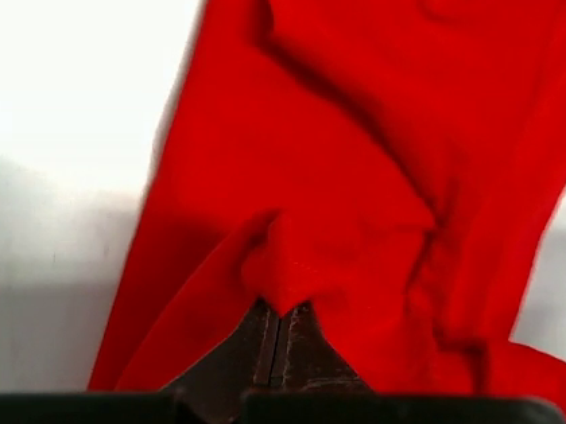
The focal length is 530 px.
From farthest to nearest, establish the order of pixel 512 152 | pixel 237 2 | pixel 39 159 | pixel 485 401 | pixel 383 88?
pixel 512 152 → pixel 383 88 → pixel 237 2 → pixel 39 159 → pixel 485 401

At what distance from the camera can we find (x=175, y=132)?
20.1 centimetres

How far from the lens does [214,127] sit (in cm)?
21.0

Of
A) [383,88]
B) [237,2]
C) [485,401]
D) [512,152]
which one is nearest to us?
[485,401]

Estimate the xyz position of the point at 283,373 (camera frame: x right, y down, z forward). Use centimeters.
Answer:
(0.0, 2.7, 8.6)

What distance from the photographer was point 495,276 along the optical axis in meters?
0.29

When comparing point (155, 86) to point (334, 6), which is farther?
point (334, 6)

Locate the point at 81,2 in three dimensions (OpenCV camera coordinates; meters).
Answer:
(-0.067, -0.070, 0.182)

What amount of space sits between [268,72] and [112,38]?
0.06 metres

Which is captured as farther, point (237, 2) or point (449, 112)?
point (449, 112)

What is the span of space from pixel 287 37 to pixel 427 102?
82 mm

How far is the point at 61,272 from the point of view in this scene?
0.19 metres

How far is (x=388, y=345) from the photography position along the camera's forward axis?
0.26 metres

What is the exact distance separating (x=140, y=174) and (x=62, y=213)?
30 mm

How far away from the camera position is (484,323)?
287 mm

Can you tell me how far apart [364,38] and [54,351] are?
179mm

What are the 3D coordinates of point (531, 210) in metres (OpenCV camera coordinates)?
(0.145, -0.001, 0.302)

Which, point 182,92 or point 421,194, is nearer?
point 182,92

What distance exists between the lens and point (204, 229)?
0.682 feet

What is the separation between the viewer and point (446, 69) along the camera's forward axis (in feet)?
0.87

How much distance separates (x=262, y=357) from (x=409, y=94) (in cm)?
18.4

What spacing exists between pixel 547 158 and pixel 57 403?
32.6 cm

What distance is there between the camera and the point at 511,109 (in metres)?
0.29
